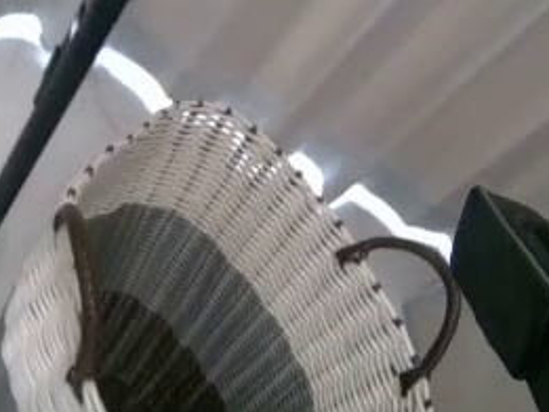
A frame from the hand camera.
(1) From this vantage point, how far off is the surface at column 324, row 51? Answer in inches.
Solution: 51.0 in.
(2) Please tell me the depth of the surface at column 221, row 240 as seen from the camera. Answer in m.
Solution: 0.791 m.
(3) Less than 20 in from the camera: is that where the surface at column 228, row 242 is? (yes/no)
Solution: No.
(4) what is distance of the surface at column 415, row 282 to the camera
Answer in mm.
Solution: 1569 mm.
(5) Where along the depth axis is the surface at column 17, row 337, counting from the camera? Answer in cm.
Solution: 53.2 cm.
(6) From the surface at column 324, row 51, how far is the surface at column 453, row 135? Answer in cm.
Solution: 31.9 cm.
